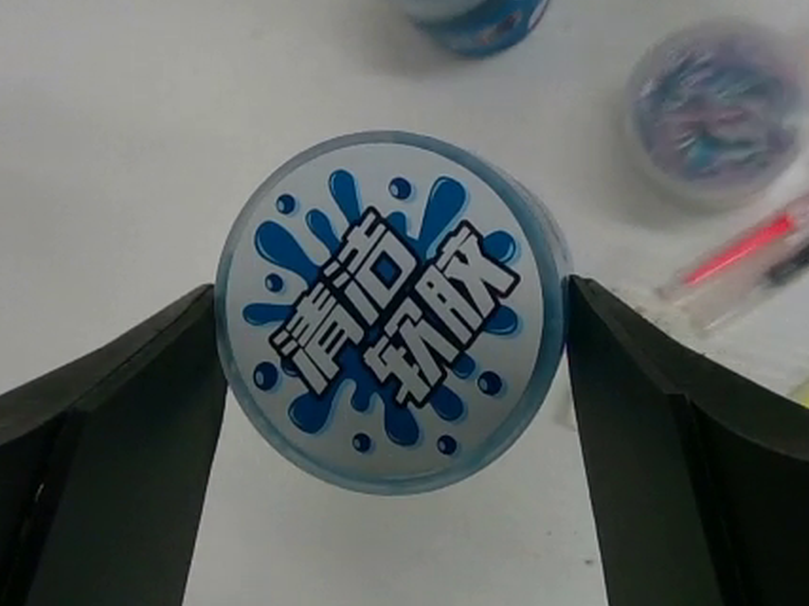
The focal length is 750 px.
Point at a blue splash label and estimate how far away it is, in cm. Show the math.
Location: (391, 290)
Edges: (390, 135), (390, 491)
Span in pixels = 491 - 135 = 356 px
Real span ≈ 6.1 cm
Distance from the camera = focal length · real span / span in pixels = 750 · 6.1 / 356 = 12.9 cm
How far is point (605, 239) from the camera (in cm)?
30.0
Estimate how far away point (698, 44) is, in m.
0.25
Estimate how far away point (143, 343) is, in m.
0.11
